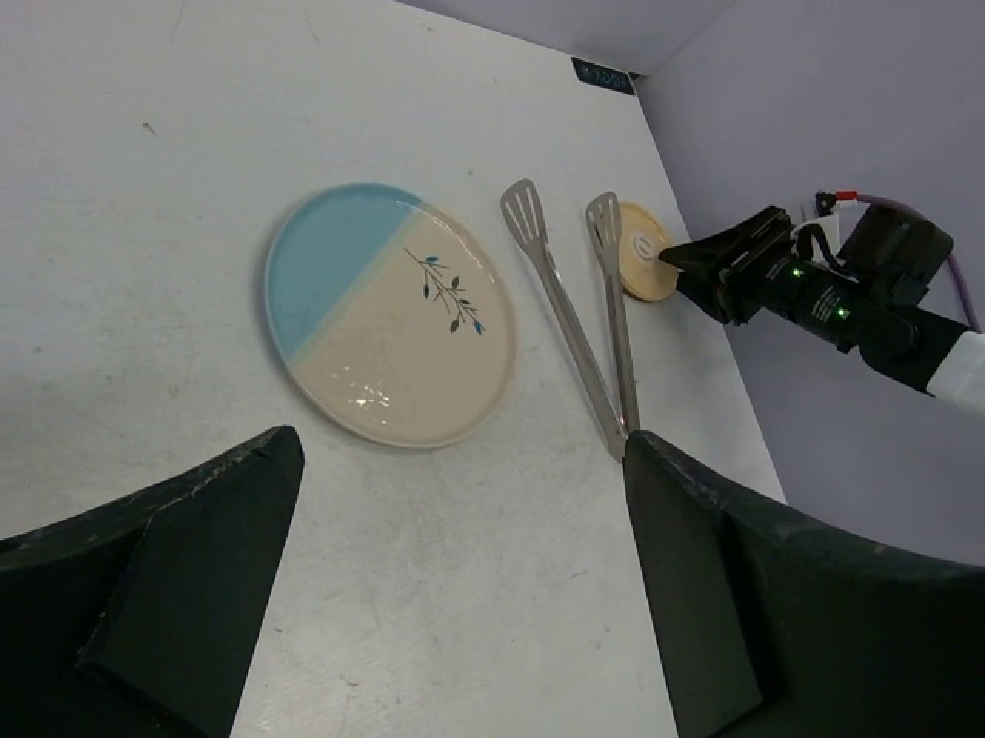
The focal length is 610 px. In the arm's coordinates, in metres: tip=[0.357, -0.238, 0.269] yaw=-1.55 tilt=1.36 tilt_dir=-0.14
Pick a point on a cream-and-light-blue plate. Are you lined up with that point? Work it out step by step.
Cream-and-light-blue plate: at (393, 339)
Where the gripper would land if lowered vertically: (206, 552)
Gap right in the image ≈ 0.098 m
Gap up in the image ≈ 0.158 m
Image right, in the arm's axes = (cos(yaw), sin(yaw)) = (cos(-1.55), sin(-1.55)) = (0.021, -1.000)
Image up, in the arm's axes = (-sin(yaw), cos(yaw)) = (1.000, 0.021)
Move = gap right × image right + gap up × image up = 0.098 × (0.021, -1.000) + 0.158 × (1.000, 0.021) = (0.160, -0.095) m
Target = tip + move = (0.357, -0.238) + (0.160, -0.095) = (0.517, -0.333) m
Length of the move = √(0.160² + (-0.095)²) = 0.186 m
Lined up (within 0.02 m)? 0.186 ≥ 0.02, so no
